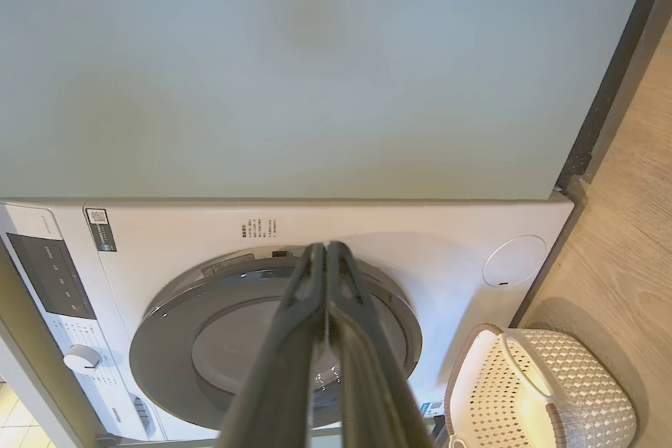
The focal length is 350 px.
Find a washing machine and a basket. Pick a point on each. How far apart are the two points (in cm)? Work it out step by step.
Washing machine: pixel (155, 276), depth ≈ 48.1 cm
Basket: pixel (507, 421), depth ≈ 66.6 cm
Difference across the image ≈ 66.5 cm
Depth difference = 66.6 - 48.1 = 18.5 cm
Straight-line distance = √(difference across the image² + depth difference²) = √(66.5² + 18.5²) = 69.0 cm
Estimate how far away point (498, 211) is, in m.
0.513
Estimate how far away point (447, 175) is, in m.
0.467
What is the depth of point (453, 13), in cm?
36.4
